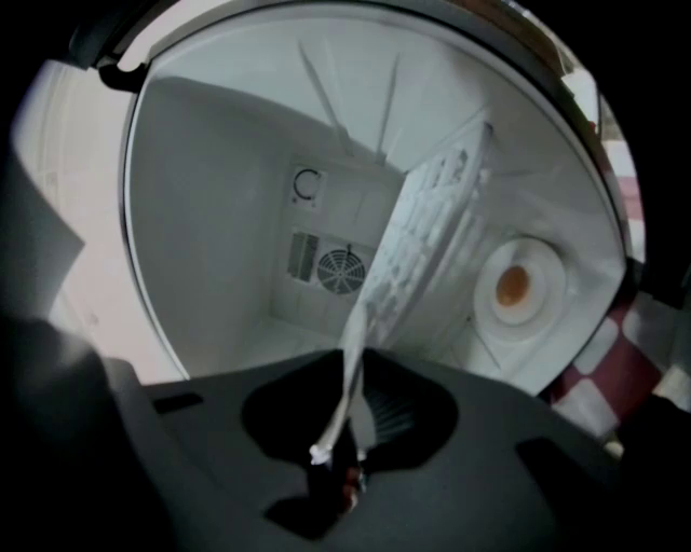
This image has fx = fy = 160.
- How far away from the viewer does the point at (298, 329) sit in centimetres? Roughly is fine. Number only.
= 33
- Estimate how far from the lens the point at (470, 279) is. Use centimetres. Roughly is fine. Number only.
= 25
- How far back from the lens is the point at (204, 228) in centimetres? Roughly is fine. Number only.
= 12
